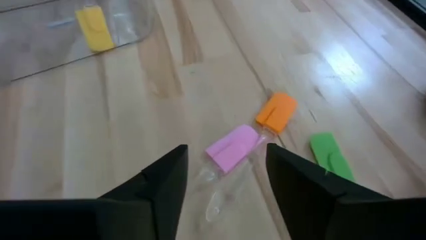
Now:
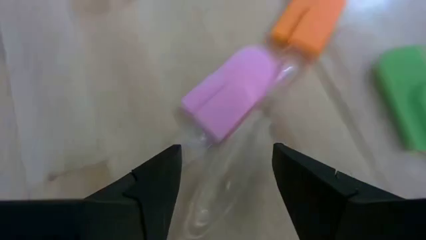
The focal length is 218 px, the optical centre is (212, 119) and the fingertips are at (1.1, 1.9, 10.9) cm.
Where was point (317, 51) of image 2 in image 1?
[278, 131]
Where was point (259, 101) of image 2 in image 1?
[247, 154]
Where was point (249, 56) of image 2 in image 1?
[244, 129]
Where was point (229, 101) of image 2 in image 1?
[232, 152]
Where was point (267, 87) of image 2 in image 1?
[252, 147]
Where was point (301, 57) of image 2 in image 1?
[270, 132]
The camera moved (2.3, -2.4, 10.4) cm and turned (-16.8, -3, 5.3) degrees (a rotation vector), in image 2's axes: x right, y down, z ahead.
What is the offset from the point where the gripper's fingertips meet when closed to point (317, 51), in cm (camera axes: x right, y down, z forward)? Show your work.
Same point in image 1: (278, 131)
Lens distortion: small
Without the rotation = (278, 131) rotated by (16.8, 3, -5.3) degrees = (291, 59)
Shift in x = 291 - 317 = -26 px
Pixels from centre = 291 - 212 = 79 px
Depth = (focal length * move right - pixels from centre * move ahead) / shift = (218 * 2.3 - 79 * 10.4) / (-26) = (501.4 - 821.6) / (-26) = -320.2 / (-26) = 12.3 cm
Right of the camera = (x - centre x) * depth / focal length = (317 - 212) * 12.3 / 218 = 5.9 cm
Down from the camera = (y - centre y) * depth / focal length = (51 - 119) * 12.3 / 218 = -3.8 cm
Offset = (right, down, depth) - fingertips = (5.9, -3.8, 12.3) - (1.1, 1.9, 10.9) = (4.8, -5.7, 1.4) cm
Would closing now pinch that exact spot? no
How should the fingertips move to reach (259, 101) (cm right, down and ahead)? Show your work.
Same point in image 1: (247, 154)
Lens distortion: small
Without the rotation = (247, 154) rotated by (16.8, 3, -5.3) degrees = (259, 86)
Shift in y = 86 - 101 = -15 px
Pixels from centre = 86 - 119 = -33 px
Depth = (focal length * move down - pixels from centre * move ahead) / shift = (218 * (-2.4) - (-33) * 10.4) / (-15) = (-523.2 - (-343.2)) / (-15) = -180 / (-15) = 12.0 cm
Right of the camera = (x - centre x) * depth / focal length = (259 - 212) * 12.0 / 218 = 2.6 cm
Down from the camera = (y - centre y) * depth / focal length = (101 - 119) * 12.0 / 218 = -1.0 cm
Offset = (right, down, depth) - fingertips = (2.6, -1.0, 12.0) - (1.1, 1.9, 10.9) = (1.5, -2.9, 1.1) cm
Would closing now pinch that exact spot? no
